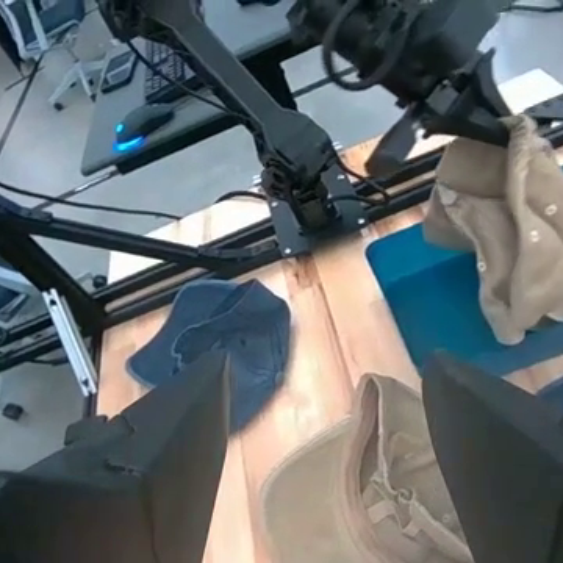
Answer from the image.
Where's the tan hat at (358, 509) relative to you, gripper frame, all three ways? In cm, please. 5.8 centimetres right, 30.5 centimetres down and 27.2 centimetres forward to get there.
